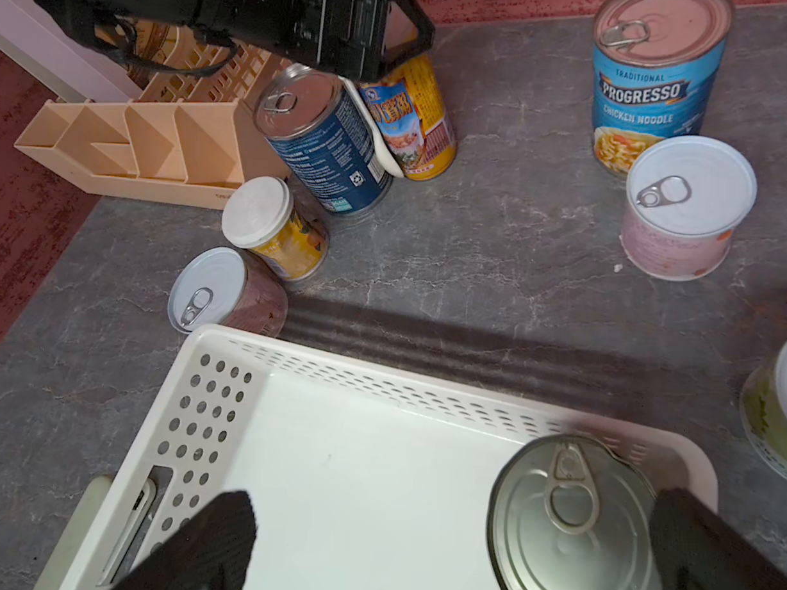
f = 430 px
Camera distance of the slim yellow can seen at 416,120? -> 37.6 centimeters from the camera.
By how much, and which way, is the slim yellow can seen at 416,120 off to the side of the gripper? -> 2.8 centimeters left, more or less.
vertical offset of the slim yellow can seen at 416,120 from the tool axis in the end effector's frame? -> You need 3.0 centimeters up.
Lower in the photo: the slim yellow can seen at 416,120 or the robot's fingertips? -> In the photo, the robot's fingertips appear lower than the slim yellow can seen at 416,120.
